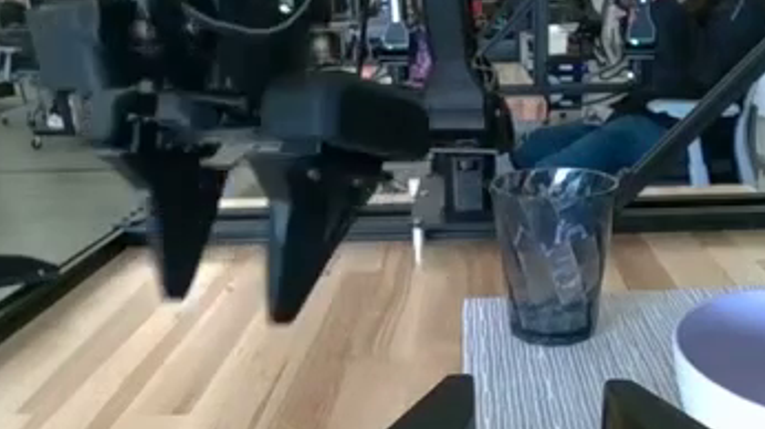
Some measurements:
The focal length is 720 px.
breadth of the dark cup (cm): 7.6
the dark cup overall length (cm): 13.3
